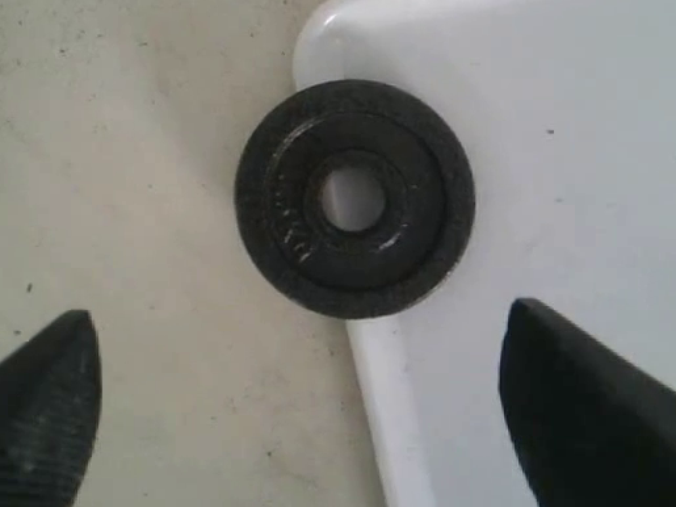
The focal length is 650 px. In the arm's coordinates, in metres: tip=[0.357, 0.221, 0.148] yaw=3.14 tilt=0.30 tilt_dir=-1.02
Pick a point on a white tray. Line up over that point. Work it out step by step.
White tray: at (566, 53)
Going straight down, the gripper lands at: (345, 227)
Offset right in the picture ≈ 0.080 m
Offset up in the picture ≈ 0.068 m
Picture right, in the arm's axes = (cos(yaw), sin(yaw)) = (cos(3.14), sin(3.14)) = (-1.000, 0.002)
Picture up, in the arm's axes = (-sin(yaw), cos(yaw)) = (-0.002, -1.000)
Move = offset right × picture right + offset up × picture up = 0.080 × (-1.000, 0.002) + 0.068 × (-0.002, -1.000) = (-0.080, -0.068) m
New position = tip + move = (0.357, 0.221) + (-0.080, -0.068) = (0.277, 0.153) m
Distance to move = √((-0.080)² + (-0.068)²) = 0.105 m
Lined up before moving (within 0.02 m)? 0.105 ≥ 0.02, so no
